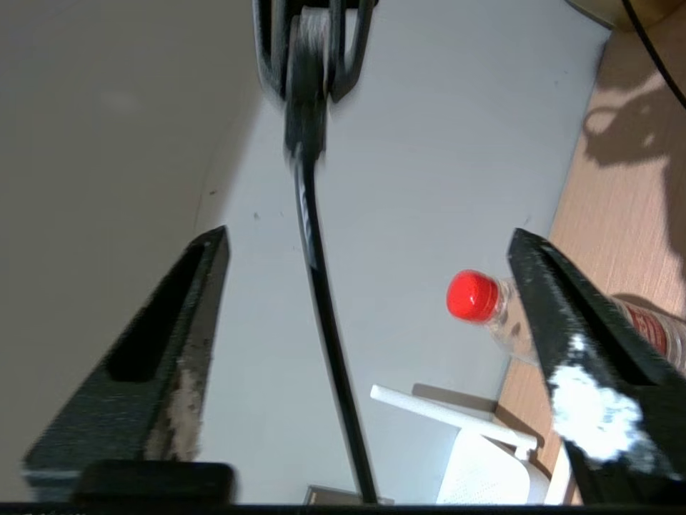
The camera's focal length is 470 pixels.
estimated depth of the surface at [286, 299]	48.0 centimetres
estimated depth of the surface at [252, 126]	47.0 centimetres
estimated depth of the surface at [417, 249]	51.3 centimetres
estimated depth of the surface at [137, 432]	6.8 centimetres
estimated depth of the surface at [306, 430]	48.5 centimetres
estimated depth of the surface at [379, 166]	50.1 centimetres
